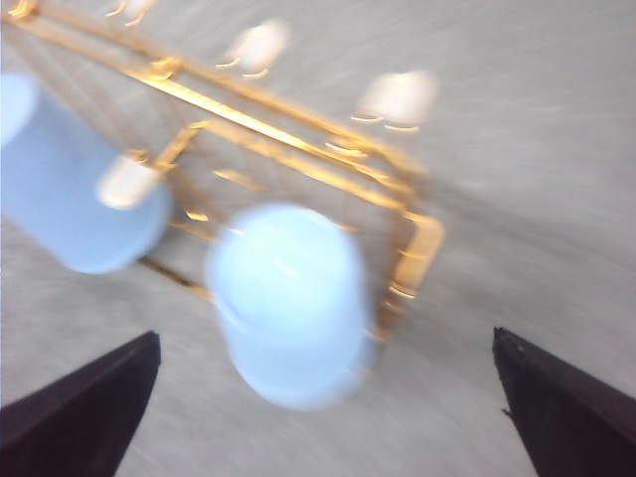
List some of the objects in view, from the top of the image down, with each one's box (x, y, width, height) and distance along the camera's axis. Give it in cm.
light blue cup: [1, 74, 171, 199], 23.9 cm
light blue cup: [206, 203, 168, 207], 16.5 cm

